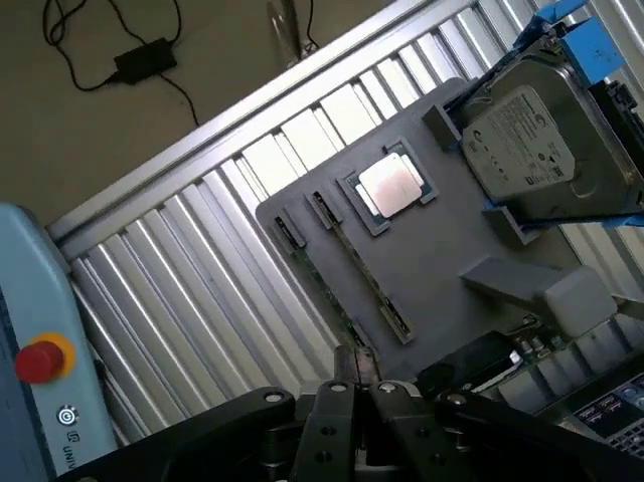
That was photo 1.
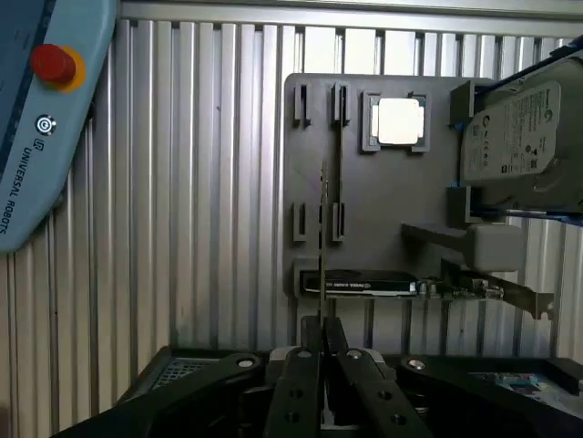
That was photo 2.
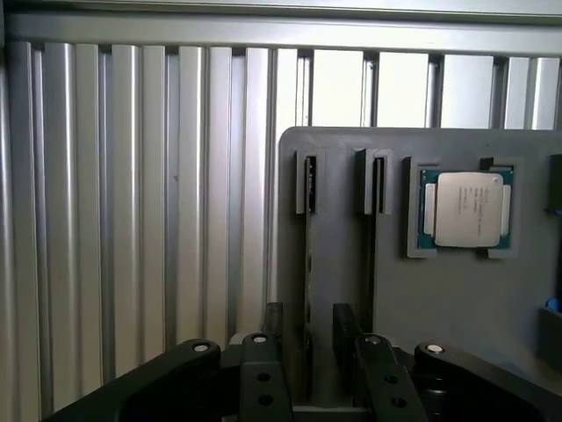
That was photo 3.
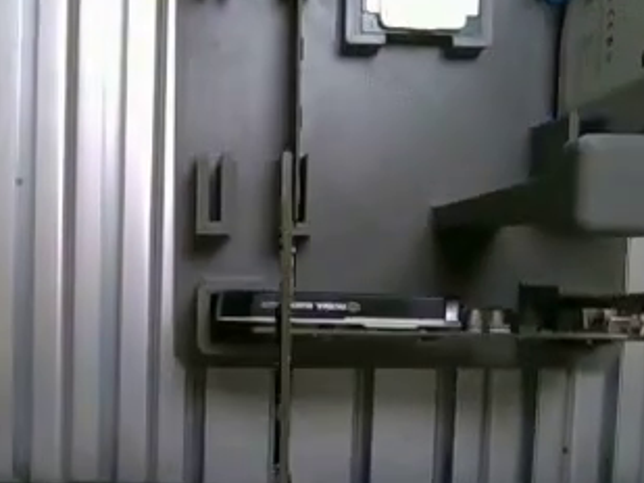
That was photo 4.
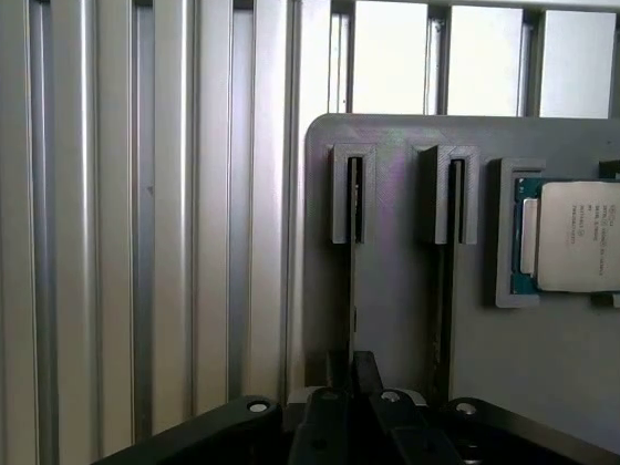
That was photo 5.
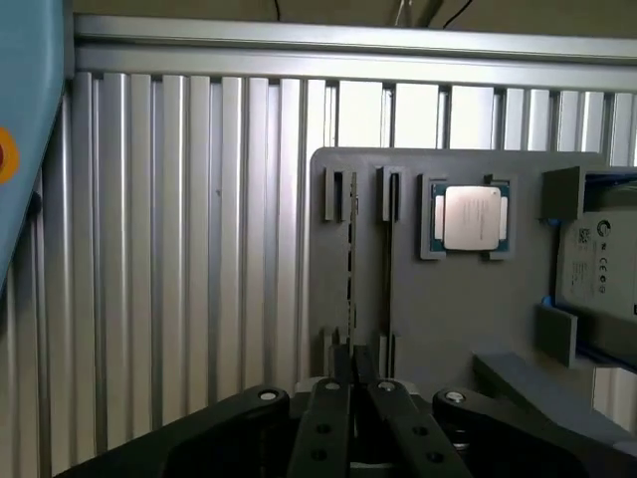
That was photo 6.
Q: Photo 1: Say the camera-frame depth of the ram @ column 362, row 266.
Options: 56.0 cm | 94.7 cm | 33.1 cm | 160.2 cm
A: 33.1 cm
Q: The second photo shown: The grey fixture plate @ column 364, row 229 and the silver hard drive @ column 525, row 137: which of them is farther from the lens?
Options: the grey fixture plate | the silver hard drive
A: the grey fixture plate
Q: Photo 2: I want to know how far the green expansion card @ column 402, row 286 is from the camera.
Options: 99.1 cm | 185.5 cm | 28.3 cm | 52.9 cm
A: 28.3 cm
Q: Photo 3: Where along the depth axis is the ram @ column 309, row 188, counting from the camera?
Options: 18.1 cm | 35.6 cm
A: 18.1 cm
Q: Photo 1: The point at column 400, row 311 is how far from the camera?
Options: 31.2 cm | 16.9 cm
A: 31.2 cm
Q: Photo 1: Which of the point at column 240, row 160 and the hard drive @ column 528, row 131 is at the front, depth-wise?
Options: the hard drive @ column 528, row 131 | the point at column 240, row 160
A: the hard drive @ column 528, row 131
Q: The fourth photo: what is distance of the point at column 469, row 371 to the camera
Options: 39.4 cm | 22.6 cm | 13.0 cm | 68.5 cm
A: 39.4 cm
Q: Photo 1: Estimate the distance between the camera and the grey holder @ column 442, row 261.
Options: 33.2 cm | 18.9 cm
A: 33.2 cm
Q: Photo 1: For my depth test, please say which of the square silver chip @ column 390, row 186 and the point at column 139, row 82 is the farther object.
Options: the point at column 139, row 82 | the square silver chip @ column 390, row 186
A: the point at column 139, row 82
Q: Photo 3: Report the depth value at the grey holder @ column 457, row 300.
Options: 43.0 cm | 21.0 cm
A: 21.0 cm
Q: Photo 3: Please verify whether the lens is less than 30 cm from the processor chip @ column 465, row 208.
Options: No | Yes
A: Yes
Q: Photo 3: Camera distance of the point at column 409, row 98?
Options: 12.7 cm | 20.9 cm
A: 20.9 cm
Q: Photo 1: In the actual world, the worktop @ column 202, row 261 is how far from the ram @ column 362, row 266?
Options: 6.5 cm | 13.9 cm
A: 13.9 cm
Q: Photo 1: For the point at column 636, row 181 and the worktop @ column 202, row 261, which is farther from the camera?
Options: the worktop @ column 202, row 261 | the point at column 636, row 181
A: the worktop @ column 202, row 261
